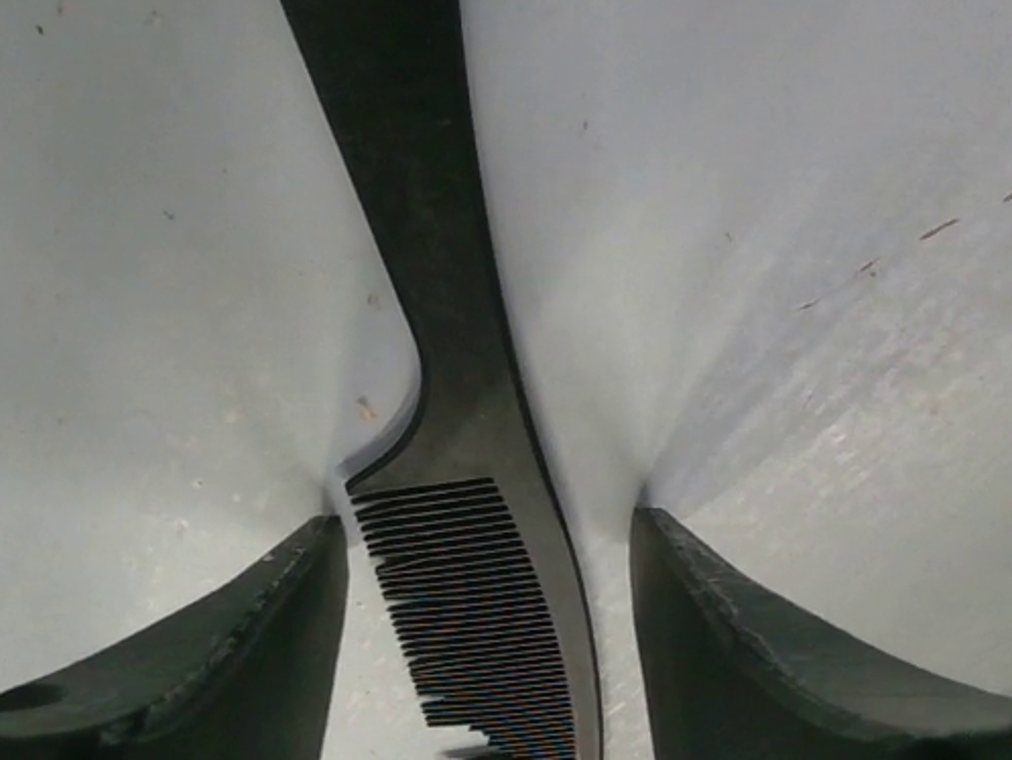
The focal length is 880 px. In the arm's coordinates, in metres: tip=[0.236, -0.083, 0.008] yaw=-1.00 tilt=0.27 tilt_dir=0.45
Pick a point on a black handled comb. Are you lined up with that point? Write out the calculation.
Black handled comb: at (458, 513)
Spot straight below the gripper: (488, 530)
Gap right in the image ~ -0.005 m
Gap up in the image ~ 0.004 m
Image right, in the arm's axes = (cos(yaw), sin(yaw)) = (cos(-1.00), sin(-1.00)) = (0.540, -0.841)
Image up, in the arm's axes = (-sin(yaw), cos(yaw)) = (0.841, 0.540)
Move = gap right * image right + gap up * image up = -0.005 * (0.540, -0.841) + 0.004 * (0.841, 0.540) = (0.001, 0.006) m
Goal = tip + move = (0.236, -0.083) + (0.001, 0.006) = (0.237, -0.077) m
Length of the move = sqrt(0.001**2 + 0.006**2) = 0.006 m
Lined up (within 0.02 m)? 0.006 < 0.02, so yes
